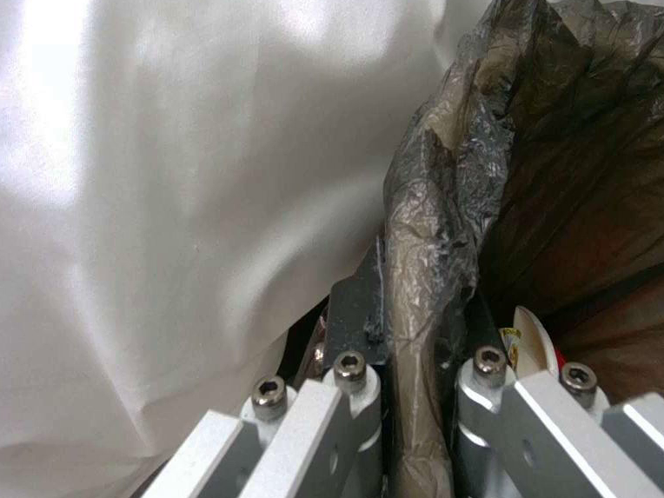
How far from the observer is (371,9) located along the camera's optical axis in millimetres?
150

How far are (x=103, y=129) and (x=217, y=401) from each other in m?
0.110

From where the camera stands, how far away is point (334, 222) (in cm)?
18.6

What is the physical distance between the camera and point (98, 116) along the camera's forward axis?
5.18 inches

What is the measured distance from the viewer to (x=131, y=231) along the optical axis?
15.0cm

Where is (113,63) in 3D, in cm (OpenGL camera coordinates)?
(-6.4, 4.1, -12.8)

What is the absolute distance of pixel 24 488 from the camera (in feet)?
0.637

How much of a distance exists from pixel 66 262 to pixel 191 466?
0.313ft

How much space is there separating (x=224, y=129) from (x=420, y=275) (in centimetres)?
8.1

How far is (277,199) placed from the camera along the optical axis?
16.9 cm

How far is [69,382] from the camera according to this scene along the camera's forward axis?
0.554 ft

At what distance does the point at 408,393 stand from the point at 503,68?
0.272 ft

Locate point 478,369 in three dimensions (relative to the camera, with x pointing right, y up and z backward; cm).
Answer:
(3.4, -2.1, -9.5)

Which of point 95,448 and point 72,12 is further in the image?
point 95,448

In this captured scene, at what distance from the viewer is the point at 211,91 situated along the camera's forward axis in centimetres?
14.1

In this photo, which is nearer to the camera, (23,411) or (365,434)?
(365,434)

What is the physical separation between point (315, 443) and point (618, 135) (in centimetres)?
18.2

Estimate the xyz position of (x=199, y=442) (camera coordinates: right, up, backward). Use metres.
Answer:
(-0.025, -0.028, -0.084)

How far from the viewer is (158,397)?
0.594ft

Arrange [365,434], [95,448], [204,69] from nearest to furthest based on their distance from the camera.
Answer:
1. [365,434]
2. [204,69]
3. [95,448]

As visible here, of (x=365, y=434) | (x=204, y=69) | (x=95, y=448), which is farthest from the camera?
(x=95, y=448)
